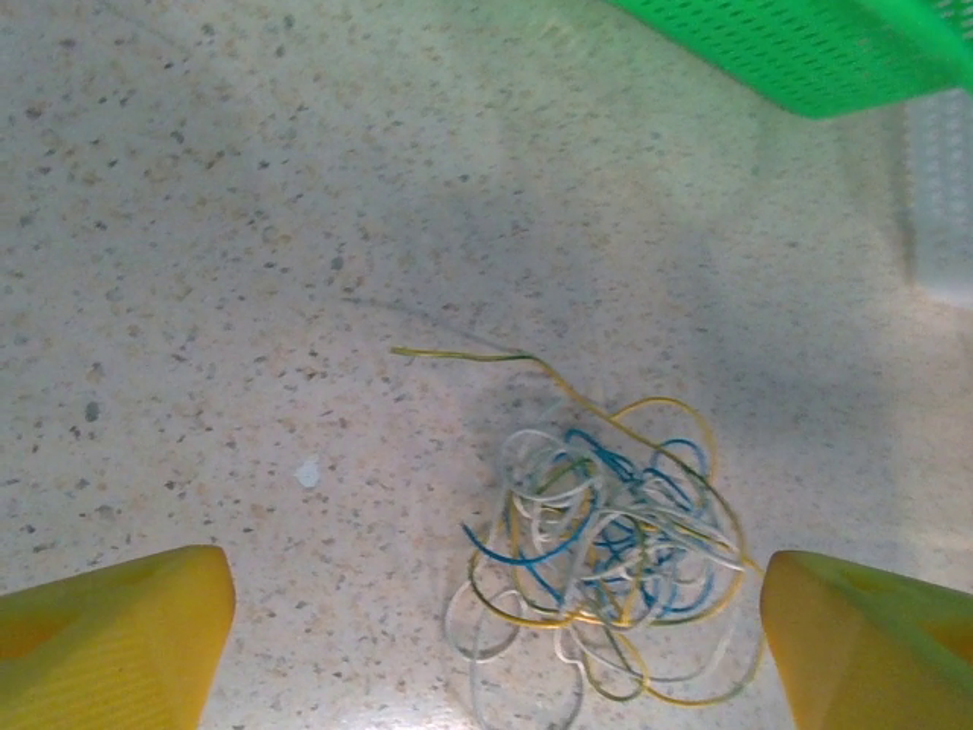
1. To slide the green basket at (823, 57) to the horizontal centre of the photo, which way should it move, left or right?
Left
2. To keep a napkin apart from the white perforated basket at (940, 117), which side of the photo, left or right, should it be placed on?
Left
